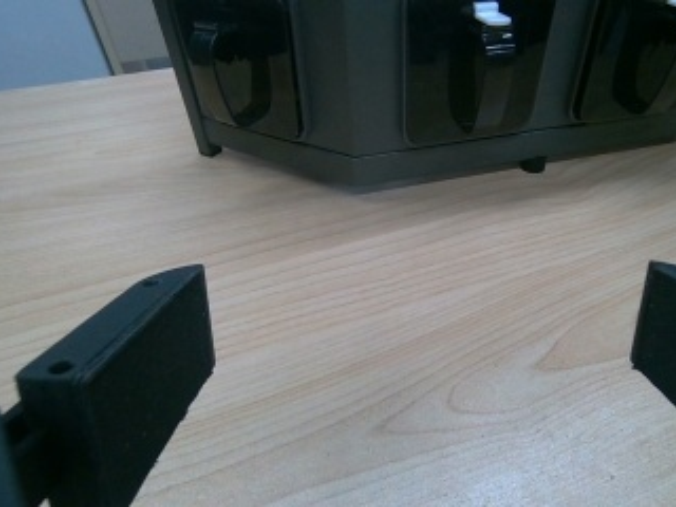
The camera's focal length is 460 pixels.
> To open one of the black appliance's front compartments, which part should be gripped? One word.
Handle
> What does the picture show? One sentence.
A black appliance with glossy front panels and handles stands on a light wood-grain table, with two dark gripper fingers in the foreground.
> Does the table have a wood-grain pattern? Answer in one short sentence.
Yes, the table has a wood-grain pattern.
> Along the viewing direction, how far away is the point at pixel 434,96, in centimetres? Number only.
25.8
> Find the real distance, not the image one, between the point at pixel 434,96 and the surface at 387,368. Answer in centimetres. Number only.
15.7
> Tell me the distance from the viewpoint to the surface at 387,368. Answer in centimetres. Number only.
19.2
